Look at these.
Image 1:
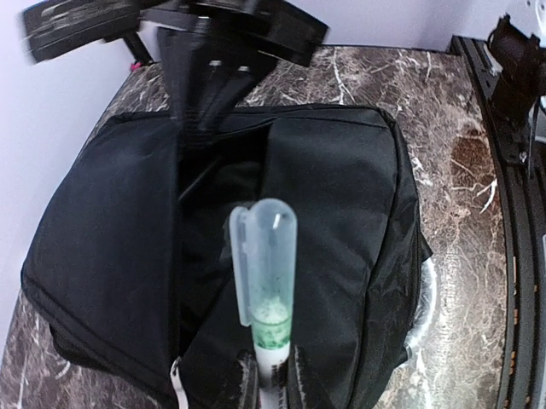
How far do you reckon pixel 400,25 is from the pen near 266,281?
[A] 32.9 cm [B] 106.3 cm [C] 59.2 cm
[C]
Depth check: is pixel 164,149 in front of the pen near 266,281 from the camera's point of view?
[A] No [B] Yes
[A]
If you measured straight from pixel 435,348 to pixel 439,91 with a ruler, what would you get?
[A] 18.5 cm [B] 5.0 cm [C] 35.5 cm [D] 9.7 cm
[C]
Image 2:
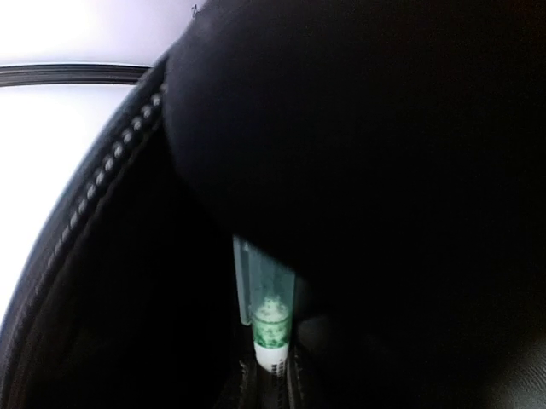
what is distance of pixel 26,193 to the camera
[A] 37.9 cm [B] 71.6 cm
[A]
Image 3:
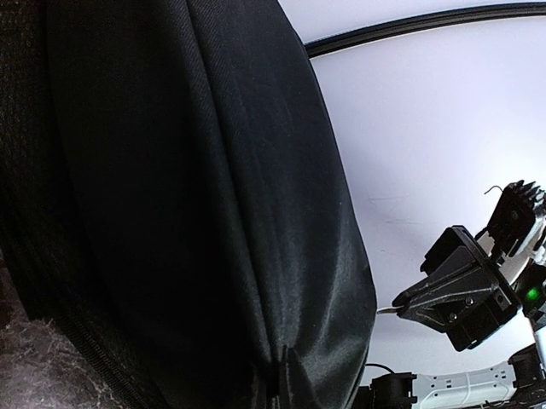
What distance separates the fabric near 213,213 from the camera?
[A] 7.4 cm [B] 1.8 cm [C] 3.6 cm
[A]
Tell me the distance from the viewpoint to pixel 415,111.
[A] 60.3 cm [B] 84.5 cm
[A]
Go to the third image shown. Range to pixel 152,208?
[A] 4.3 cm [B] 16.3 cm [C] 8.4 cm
[C]
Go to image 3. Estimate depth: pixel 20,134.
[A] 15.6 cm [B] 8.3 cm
[B]
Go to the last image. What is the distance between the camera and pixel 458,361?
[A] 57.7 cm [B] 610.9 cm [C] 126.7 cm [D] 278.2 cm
[A]
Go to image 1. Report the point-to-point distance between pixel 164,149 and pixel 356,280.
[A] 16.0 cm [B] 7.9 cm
[A]
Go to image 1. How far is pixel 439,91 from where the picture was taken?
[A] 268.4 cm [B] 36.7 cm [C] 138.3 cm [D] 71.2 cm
[B]
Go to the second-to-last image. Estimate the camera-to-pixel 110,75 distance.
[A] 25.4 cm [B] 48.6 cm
[B]
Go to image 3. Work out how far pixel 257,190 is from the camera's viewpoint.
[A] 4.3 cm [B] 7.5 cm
[B]
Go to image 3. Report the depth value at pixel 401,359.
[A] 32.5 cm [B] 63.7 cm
[B]
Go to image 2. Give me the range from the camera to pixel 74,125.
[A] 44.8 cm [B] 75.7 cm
[A]
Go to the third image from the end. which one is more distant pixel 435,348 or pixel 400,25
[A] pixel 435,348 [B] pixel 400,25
[B]
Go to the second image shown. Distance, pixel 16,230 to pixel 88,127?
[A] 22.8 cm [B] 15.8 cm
[A]
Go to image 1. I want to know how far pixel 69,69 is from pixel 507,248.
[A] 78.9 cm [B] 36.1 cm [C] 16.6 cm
[A]
